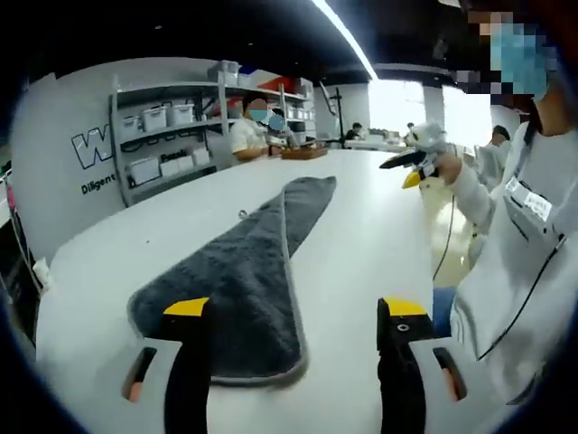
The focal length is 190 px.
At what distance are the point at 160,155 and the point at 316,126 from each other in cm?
465.6

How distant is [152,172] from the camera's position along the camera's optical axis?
1835 millimetres

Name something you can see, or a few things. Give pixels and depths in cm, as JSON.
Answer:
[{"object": "white round table", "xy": [361, 235], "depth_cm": 36.7}]

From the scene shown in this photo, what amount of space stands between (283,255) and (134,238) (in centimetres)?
46.3

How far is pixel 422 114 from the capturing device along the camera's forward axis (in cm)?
415.3

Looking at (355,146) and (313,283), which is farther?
(355,146)

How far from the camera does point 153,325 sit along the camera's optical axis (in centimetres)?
17.3

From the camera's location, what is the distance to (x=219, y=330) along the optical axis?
18.0 centimetres

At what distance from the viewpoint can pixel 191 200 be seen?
684 millimetres

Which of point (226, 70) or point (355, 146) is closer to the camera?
point (226, 70)

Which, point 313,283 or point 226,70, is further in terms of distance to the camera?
point 226,70

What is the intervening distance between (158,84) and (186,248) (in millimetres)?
2297

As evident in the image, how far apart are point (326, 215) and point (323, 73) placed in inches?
219.86

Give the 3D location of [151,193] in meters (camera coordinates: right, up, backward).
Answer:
(-1.901, 0.299, -2.051)

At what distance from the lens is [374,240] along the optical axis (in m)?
0.34

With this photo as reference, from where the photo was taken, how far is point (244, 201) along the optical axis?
1.989 feet

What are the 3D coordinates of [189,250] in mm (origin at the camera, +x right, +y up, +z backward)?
(-218, -71, -358)

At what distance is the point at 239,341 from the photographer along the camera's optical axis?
6.72 inches
